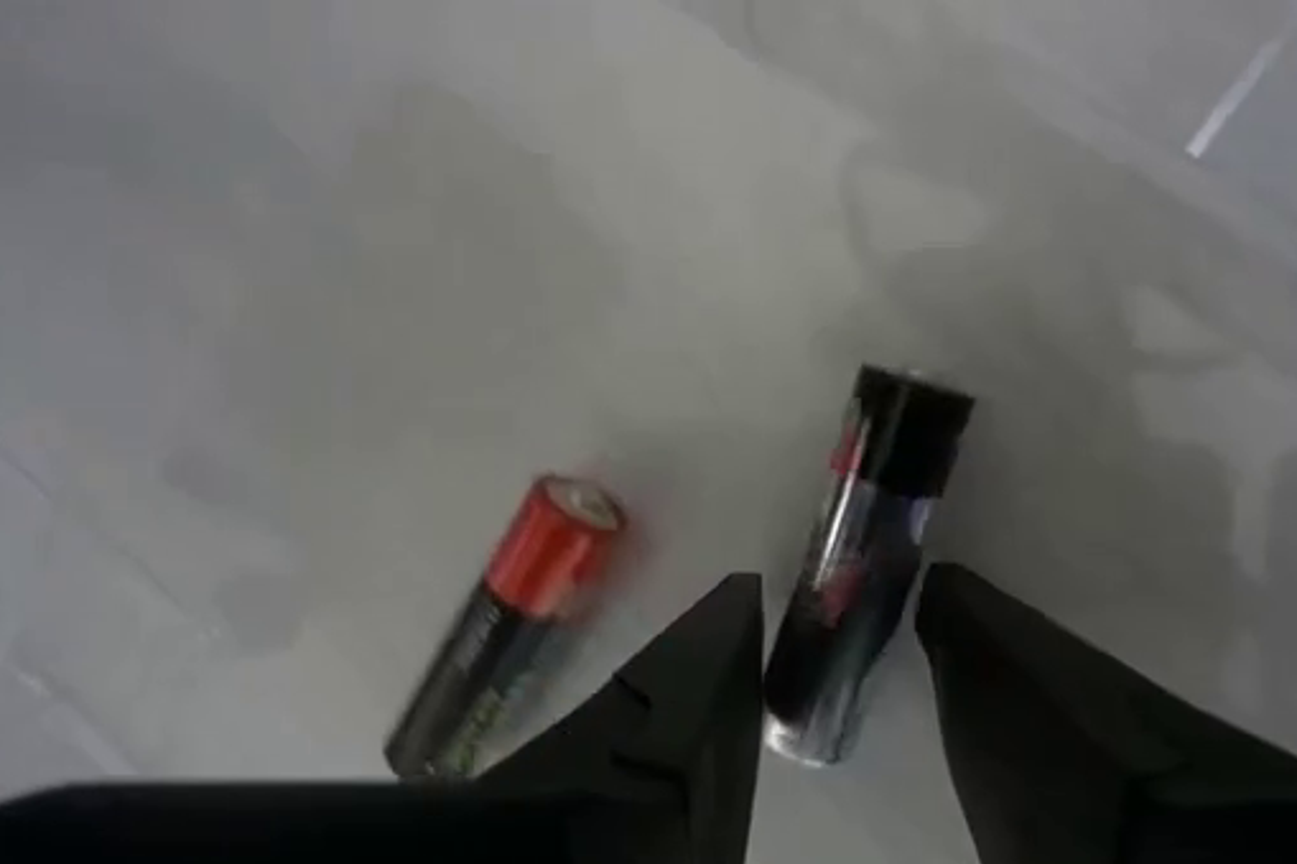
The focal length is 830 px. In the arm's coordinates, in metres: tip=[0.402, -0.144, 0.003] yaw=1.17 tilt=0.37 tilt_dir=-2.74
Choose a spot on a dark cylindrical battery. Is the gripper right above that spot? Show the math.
Dark cylindrical battery: pixel (862, 546)
Going straight down, the gripper lands at: (841, 610)
Gap right in the image ≈ 0.006 m
Gap up in the image ≈ 0.012 m
Image right, in the arm's axes = (cos(yaw), sin(yaw)) = (cos(1.17), sin(1.17)) = (0.390, 0.921)
Image up, in the arm's axes = (-sin(yaw), cos(yaw)) = (-0.921, 0.390)
Move = gap right * image right + gap up * image up = 0.006 * (0.390, 0.921) + 0.012 * (-0.921, 0.390) = (-0.009, 0.010) m
New position = tip + move = (0.402, -0.144) + (-0.009, 0.010) = (0.393, -0.134) m
Distance to move = sqrt((-0.009)^2 + 0.010^2) = 0.013 m
Lined up (within 0.02 m)? 0.013 < 0.02, so yes
